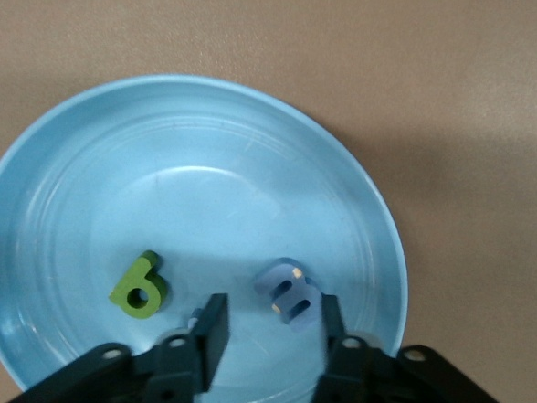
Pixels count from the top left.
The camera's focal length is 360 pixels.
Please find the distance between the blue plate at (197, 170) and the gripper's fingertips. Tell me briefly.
The blue plate at (197, 170) sits 8.2cm from the gripper's fingertips.
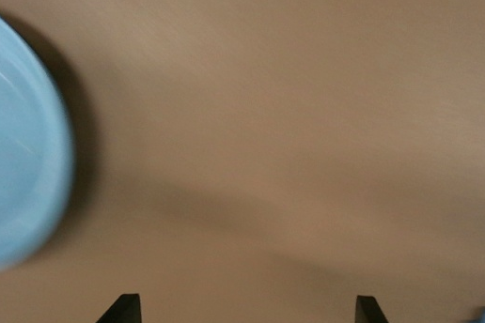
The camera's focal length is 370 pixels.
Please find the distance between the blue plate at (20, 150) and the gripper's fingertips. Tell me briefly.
The blue plate at (20, 150) sits 21.7cm from the gripper's fingertips.
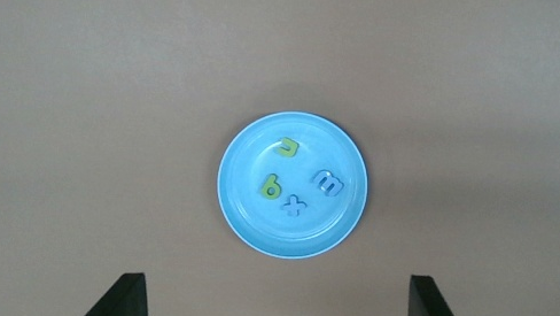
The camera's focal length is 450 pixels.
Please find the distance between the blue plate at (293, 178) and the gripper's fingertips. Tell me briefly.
The blue plate at (293, 178) sits 44.6cm from the gripper's fingertips.
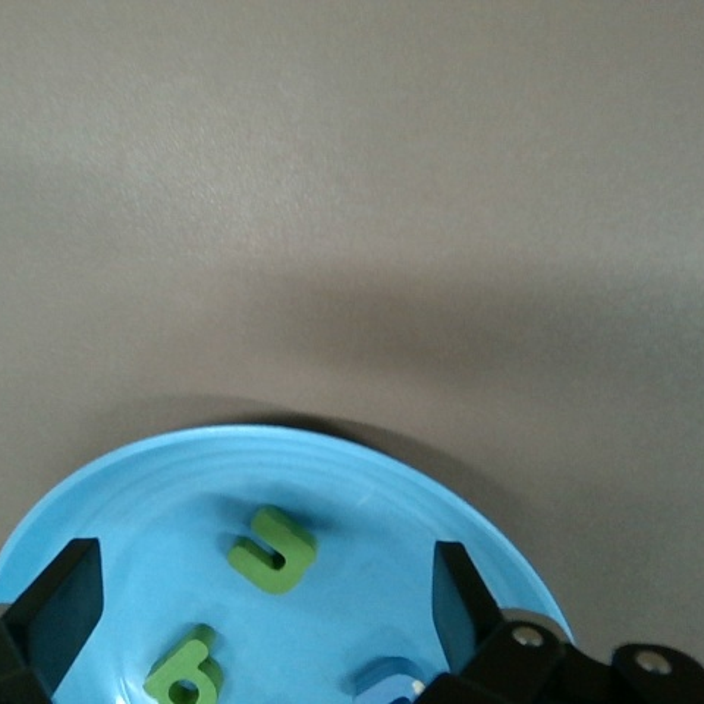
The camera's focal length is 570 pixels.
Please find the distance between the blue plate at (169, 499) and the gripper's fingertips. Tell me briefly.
The blue plate at (169, 499) sits 4.6cm from the gripper's fingertips.
